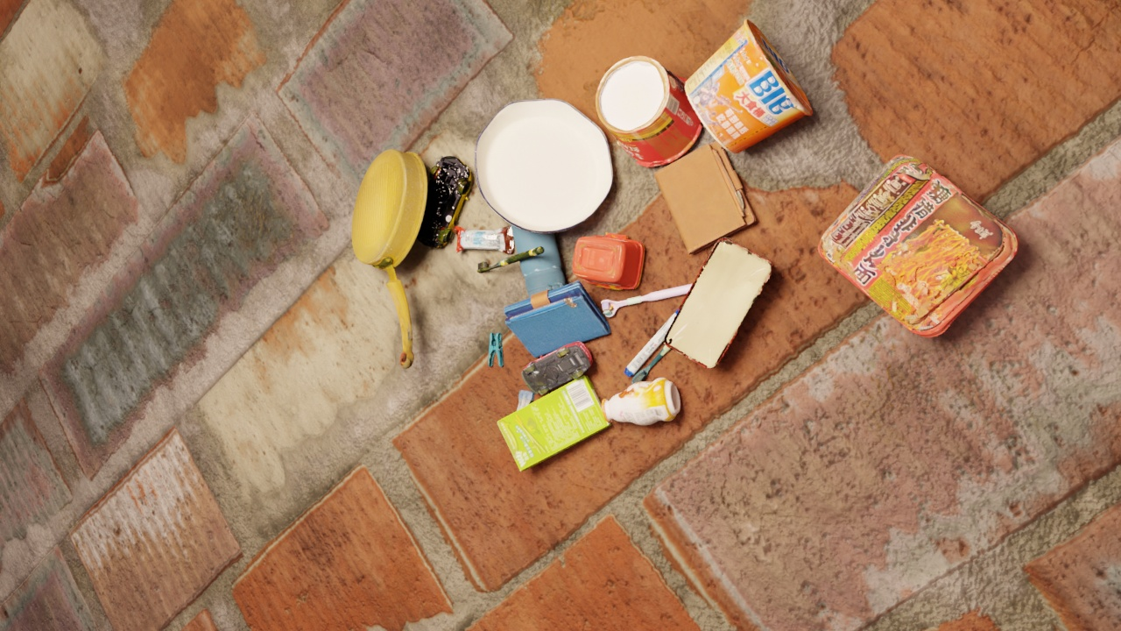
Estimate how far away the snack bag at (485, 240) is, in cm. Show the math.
Edges: (454, 241), (514, 242)
Real size ≈ 9.6 cm
Apparent size = √((514 - 454)² + (242 - 241)²) = 60 px
Focal length ≈ 800 px
Distance from the camera = focal length · real size / apparent size = 800 · 9.6 / 60 = 128.0 cm
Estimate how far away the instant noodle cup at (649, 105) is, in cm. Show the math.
Edges: (607, 69), (688, 151)
Real size ≈ 16.1 cm
Apparent size = √((688 - 607)² + (151 - 69)²) = 115 px
Distance from the camera = focal length · real size / apparent size = 800 · 16.1 / 115 = 112.0 cm
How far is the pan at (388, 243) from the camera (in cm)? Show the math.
Edges: (420, 156), (402, 366)
Real size ≈ 33.8 cm
Apparent size = √((420 - 402)² + (366 - 156)²) = 211 px
Distance from the camera = focal length · real size / apparent size = 800 · 33.8 / 211 = 128.2 cm
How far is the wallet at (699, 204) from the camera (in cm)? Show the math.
Edges: (685, 155), (724, 236)
Real size ≈ 12.7 cm
Apparent size = √((724 - 685)² + (236 - 155)²) = 90 px
Distance from the camera = focal length · real size / apparent size = 800 · 12.7 / 90 = 112.9 cm
